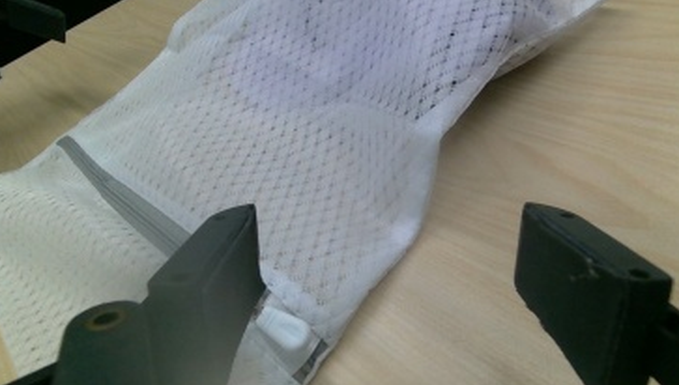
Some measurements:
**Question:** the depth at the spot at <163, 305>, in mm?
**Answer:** 66 mm

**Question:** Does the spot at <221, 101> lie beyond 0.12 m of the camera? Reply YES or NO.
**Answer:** YES

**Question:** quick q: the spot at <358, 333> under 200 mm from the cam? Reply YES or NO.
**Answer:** YES

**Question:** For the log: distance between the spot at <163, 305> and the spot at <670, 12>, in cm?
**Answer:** 29.3 cm

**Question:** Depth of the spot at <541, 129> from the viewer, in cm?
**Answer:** 19.5 cm

